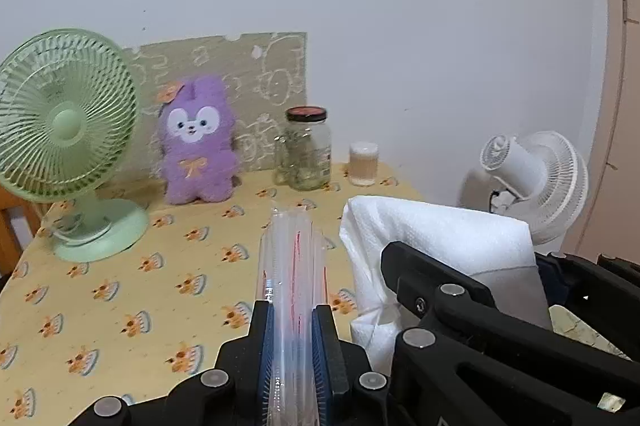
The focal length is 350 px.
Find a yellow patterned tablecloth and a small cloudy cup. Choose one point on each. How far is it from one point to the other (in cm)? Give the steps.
Yellow patterned tablecloth: at (104, 313), depth ~ 36.4 cm
Small cloudy cup: at (363, 163), depth ~ 62.2 cm
Offset across the image ~ 41.8 cm
Depth offset = 62.2 - 36.4 = 25.8 cm
Straight-line distance = sqrt(offset across the image**2 + depth offset**2) = sqrt(41.8**2 + 25.8**2) = 49.1 cm
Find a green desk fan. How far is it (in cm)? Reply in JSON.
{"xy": [58, 144], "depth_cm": 32.6}
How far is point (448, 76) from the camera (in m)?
0.69
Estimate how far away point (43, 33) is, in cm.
26.9
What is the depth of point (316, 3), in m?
0.56
